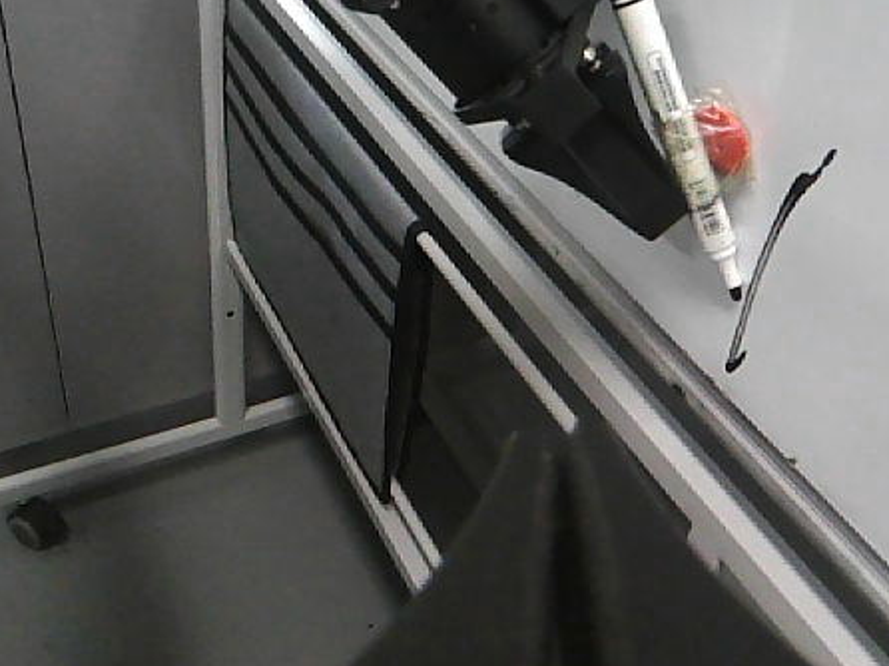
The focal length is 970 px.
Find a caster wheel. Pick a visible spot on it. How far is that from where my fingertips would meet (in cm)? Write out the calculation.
Where the fingertips would meet: pixel (572, 499), depth ≈ 11.7 cm
Caster wheel: pixel (32, 523), depth ≈ 117.1 cm
Ahead = object depth − fingertip depth = 117.1 − 11.7 = 105.4 cm
Right of the fingertips ≈ -63.5 cm
Down from the fingertips ≈ 31.2 cm
Distance = √(ahead² + right² + down²) = √(105.4² + (-63.5)² + 31.2²) = 126.9 cm
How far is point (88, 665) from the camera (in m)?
1.070
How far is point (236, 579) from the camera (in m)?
1.182
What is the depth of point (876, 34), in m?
0.310
